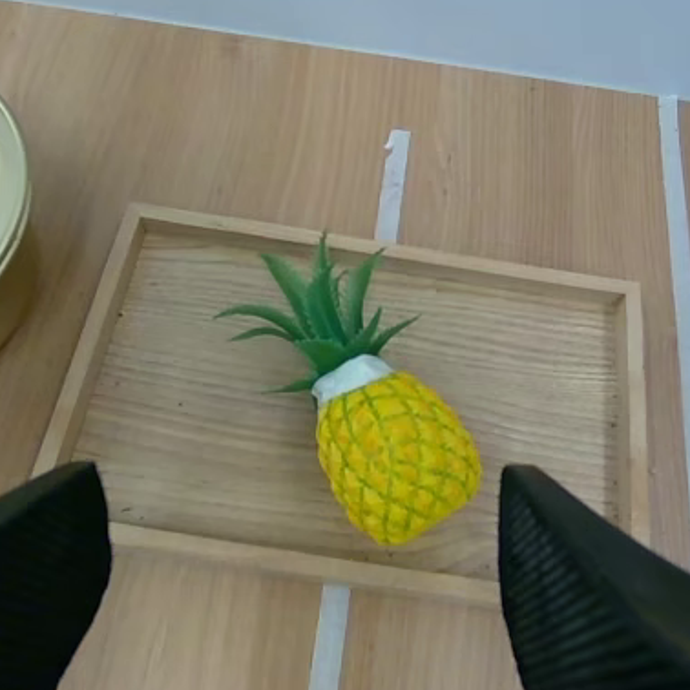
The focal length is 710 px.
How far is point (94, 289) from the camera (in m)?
0.357
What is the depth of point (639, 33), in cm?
40.5
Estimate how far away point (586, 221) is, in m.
0.397
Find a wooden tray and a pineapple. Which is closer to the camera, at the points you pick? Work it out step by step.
Wooden tray: at (205, 457), depth ≈ 31.5 cm
Pineapple: at (397, 451), depth ≈ 26.6 cm
Compare the depths: 26.6 < 31.5
Closer: pineapple
